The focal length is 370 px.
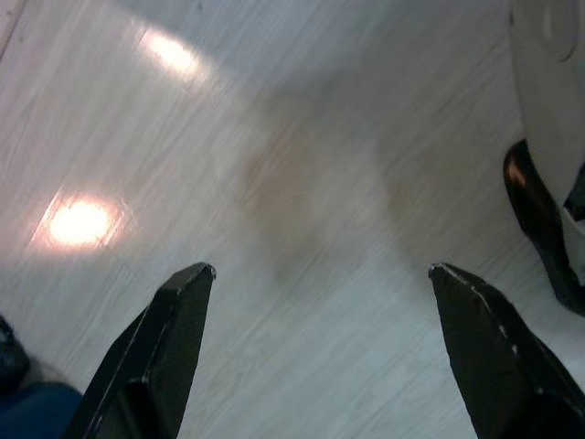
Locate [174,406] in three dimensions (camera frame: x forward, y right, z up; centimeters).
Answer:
(7.7, -2.5, -3.9)

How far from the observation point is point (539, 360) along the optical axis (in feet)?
0.225

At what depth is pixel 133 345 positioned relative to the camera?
71 millimetres

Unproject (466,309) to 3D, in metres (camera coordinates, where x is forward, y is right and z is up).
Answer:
(0.089, 0.041, -0.022)

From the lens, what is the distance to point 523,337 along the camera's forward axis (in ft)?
0.237

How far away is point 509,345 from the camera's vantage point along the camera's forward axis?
7.2cm

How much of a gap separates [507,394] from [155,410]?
0.067 meters

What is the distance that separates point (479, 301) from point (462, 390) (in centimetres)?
2.2

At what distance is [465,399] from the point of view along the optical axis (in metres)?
0.085

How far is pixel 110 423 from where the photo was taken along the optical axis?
6.2 cm

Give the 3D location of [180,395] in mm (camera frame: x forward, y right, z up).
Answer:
(80, -25, -38)

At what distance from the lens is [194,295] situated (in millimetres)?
93

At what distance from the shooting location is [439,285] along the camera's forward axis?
0.106m

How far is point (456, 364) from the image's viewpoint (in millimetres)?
91
